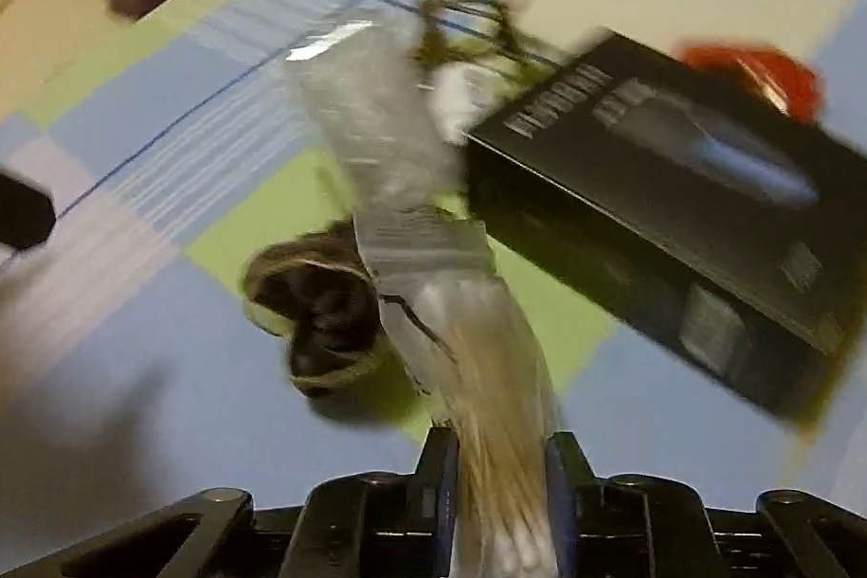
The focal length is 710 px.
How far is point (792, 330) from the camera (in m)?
0.165
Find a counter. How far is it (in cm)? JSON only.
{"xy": [124, 382], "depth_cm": 21.1}
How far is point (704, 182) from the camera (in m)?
0.193
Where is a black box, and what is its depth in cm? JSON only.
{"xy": [683, 202], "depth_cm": 18.9}
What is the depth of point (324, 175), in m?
0.265
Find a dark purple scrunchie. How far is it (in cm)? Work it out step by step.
Position in the image: (314, 306)
Edges: (289, 239), (341, 388)
Apparent size = sqrt((341 - 289)**2 + (388 - 239)**2) = 158 px
Physical size ~ 4.1 cm
Distance = focal length * physical size / apparent size = 710 * 4.1 / 158 = 18.4 cm
